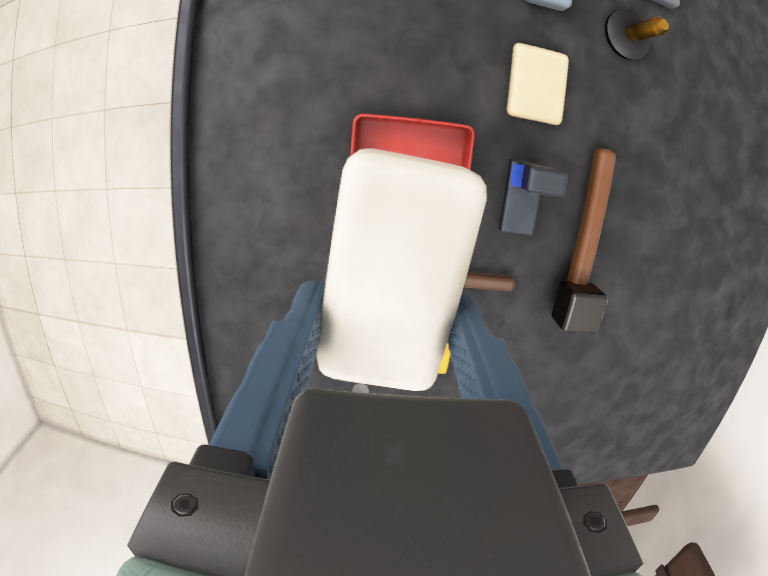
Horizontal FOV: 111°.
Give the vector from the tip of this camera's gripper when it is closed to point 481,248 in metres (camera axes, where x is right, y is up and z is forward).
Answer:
(0.120, 0.056, 0.311)

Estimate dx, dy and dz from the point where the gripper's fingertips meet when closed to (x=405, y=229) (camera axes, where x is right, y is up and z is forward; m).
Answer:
(0.006, 0.026, -0.041)

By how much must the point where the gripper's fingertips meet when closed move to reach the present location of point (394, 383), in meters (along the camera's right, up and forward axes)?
(0.003, -0.030, -0.016)

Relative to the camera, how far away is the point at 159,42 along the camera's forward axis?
1002 mm

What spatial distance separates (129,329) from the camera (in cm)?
143.0

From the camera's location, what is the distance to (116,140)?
112.9cm

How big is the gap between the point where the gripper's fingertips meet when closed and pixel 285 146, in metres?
0.34

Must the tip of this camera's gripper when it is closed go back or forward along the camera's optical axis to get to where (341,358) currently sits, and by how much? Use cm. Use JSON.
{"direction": "back", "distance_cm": 2.1}

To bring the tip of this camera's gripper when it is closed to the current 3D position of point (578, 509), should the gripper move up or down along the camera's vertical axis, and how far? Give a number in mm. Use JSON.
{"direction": "down", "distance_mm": 31}

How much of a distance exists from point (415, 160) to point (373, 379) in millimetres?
83

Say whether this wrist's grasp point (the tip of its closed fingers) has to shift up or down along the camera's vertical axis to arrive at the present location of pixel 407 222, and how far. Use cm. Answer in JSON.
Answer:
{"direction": "up", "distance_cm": 2.8}

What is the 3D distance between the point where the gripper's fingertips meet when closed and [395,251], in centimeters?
4.3

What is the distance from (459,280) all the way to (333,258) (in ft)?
0.14

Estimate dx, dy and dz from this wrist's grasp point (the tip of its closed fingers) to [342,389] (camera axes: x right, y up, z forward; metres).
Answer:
(-0.062, -0.142, 0.396)

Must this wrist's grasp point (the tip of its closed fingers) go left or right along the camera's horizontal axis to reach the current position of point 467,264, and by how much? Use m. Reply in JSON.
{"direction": "right", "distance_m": 0.028}

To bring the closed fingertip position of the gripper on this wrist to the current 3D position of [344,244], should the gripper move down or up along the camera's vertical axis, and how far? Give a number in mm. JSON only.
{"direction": "up", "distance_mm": 22}

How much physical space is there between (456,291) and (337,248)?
0.04m

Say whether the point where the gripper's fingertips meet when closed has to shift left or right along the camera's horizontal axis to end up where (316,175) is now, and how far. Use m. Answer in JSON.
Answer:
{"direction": "left", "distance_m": 0.080}

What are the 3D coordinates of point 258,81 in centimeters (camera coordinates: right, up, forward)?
(-14.5, 23.9, 40.0)

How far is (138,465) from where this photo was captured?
1660mm
